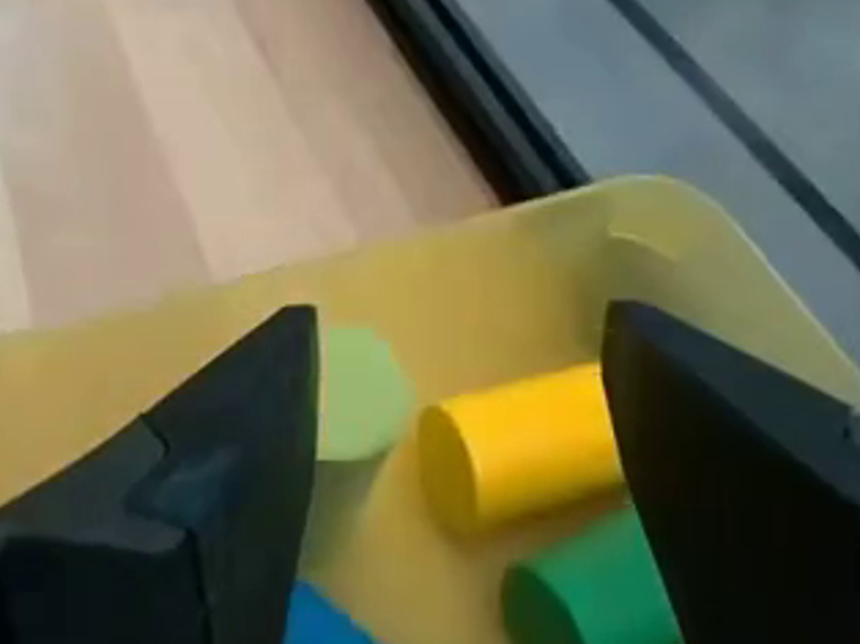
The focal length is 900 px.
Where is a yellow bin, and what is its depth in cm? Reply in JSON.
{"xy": [45, 401], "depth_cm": 16.6}
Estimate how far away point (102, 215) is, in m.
0.262
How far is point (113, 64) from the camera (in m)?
0.304
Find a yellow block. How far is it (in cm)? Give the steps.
Location: (516, 450)
Edges: (501, 383), (535, 519)
Span in pixels = √((535 - 501)² + (519 - 383)²) = 140 px
True span ≈ 3.3 cm
Distance = focal length × true span / span in pixels = 900 × 3.3 / 140 = 21.2 cm
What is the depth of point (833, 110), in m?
1.958
